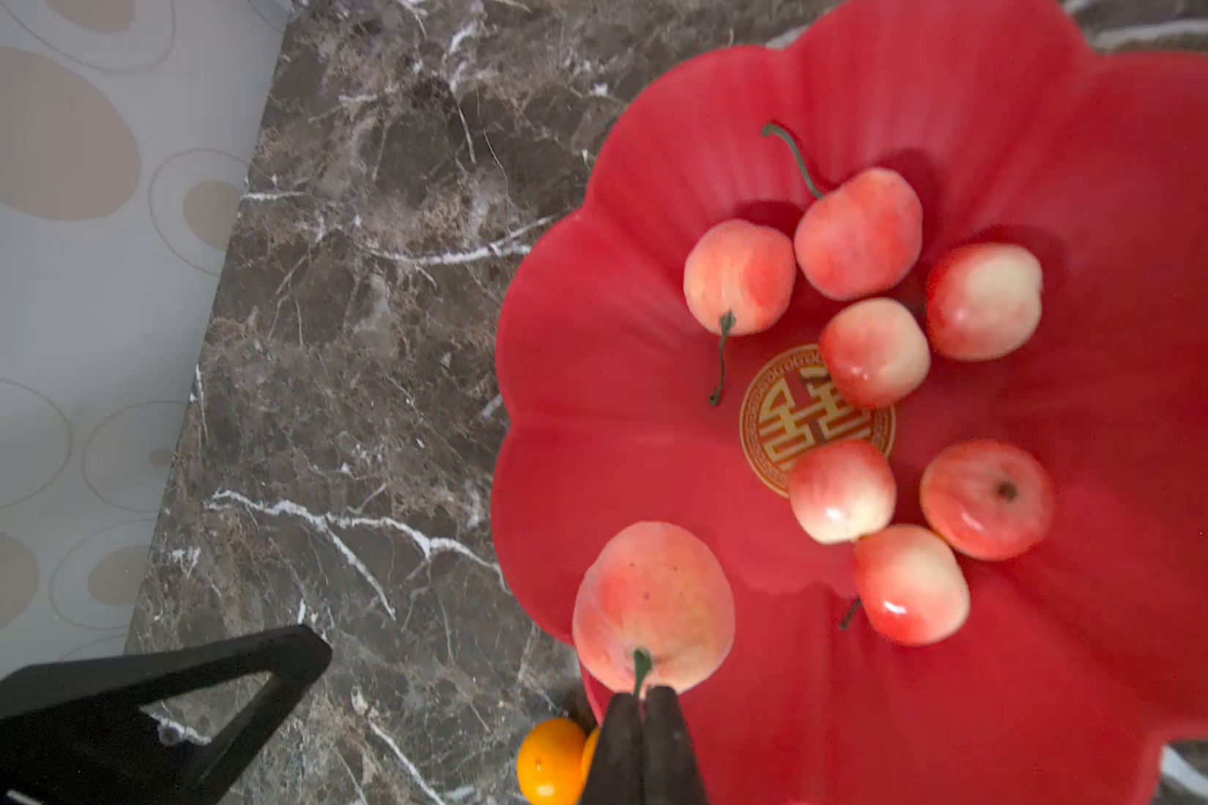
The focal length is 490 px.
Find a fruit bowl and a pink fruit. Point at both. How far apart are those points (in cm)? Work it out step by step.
Fruit bowl: at (1196, 228), depth ≈ 12.8 cm
Pink fruit: at (654, 601), depth ≈ 11.6 cm
Difference in the image plane ≈ 16.6 cm
Depth difference = 12.8 - 11.6 = 1.2 cm
Distance = √(difference in the image plane² + depth difference²) = √(16.6² + 1.2²) = 16.6 cm
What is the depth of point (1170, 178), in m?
0.131
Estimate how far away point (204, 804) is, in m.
0.154
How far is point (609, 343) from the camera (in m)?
0.223
